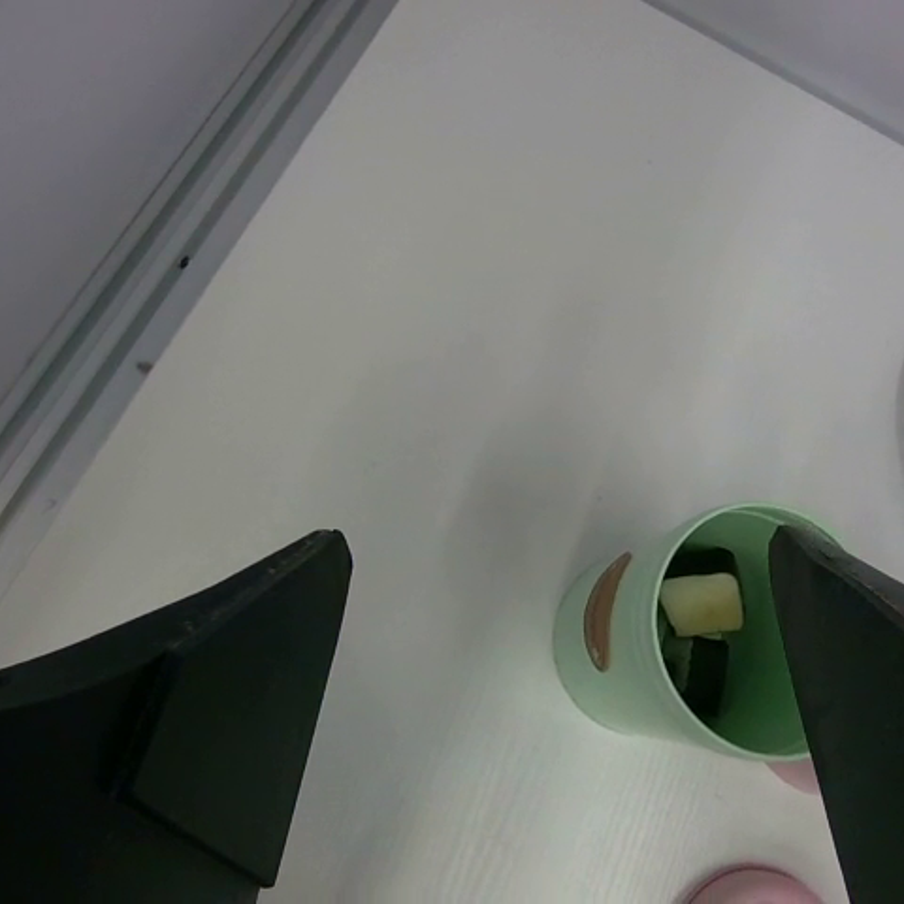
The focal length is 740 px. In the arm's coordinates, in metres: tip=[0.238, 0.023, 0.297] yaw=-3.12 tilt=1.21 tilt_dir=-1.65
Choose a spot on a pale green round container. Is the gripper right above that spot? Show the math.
Pale green round container: at (607, 629)
Going straight down, the gripper lands at: (429, 647)
Gap right in the picture ≈ 0.072 m
Gap up in the picture ≈ 0.002 m
Picture right, in the arm's axes = (cos(yaw), sin(yaw)) = (cos(-3.12), sin(-3.12)) = (-1.000, -0.022)
Picture up, in the arm's axes = (-sin(yaw), cos(yaw)) = (0.022, -1.000)
Move = gap right · picture right + gap up · picture up = 0.072 · (-1.000, -0.022) + 0.002 · (0.022, -1.000) = (-0.072, -0.004) m
Target = tip + move = (0.238, 0.023) + (-0.072, -0.004) = (0.166, 0.019) m
Distance to move = √((-0.072)² + (-0.004)²) = 0.072 m
Lined up (within 0.02 m)? 0.072 ≥ 0.02, so no
